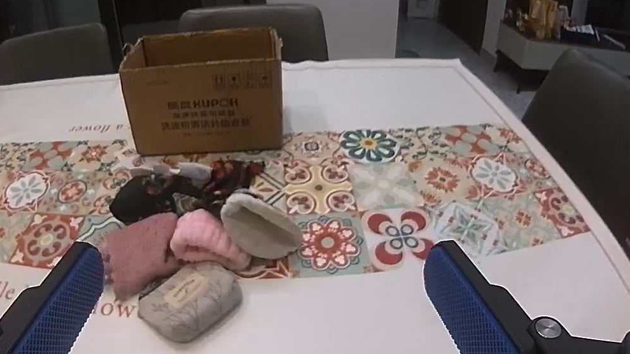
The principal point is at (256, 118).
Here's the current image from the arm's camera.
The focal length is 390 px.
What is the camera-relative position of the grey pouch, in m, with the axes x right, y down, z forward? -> (-0.062, 0.161, 0.353)
